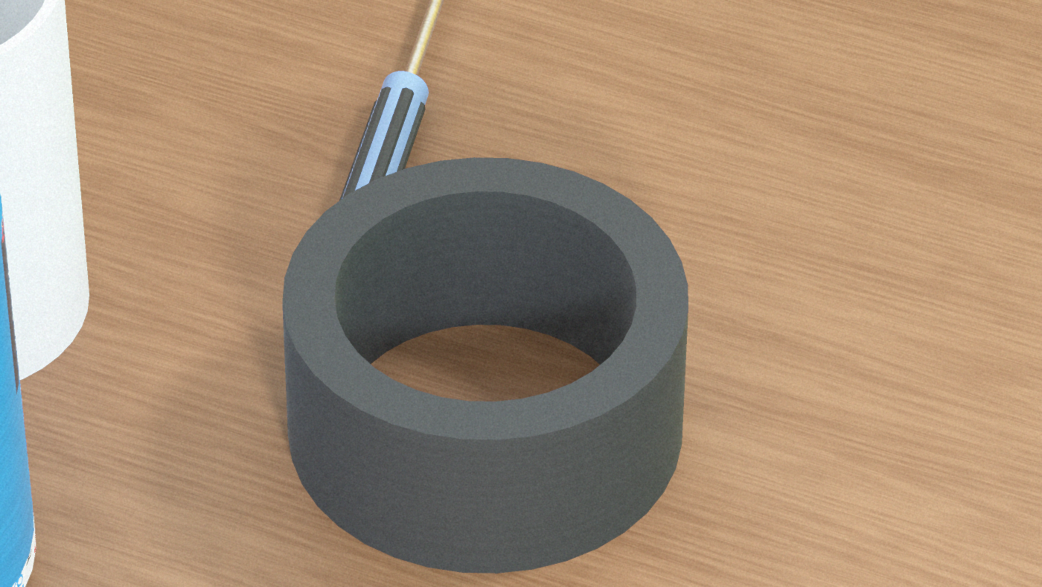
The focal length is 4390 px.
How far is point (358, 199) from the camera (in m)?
1.128
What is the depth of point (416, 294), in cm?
115.0
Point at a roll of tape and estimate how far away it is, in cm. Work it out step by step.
Location: (474, 454)
Opposite edges: (285, 365), (685, 365)
Span in the image = 685 - 285 = 400 px
Physical span ≈ 10.0 cm
Distance = focal length × physical span / span in the image = 4390 × 10.0 / 400 = 109.8 cm
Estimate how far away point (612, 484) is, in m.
1.094
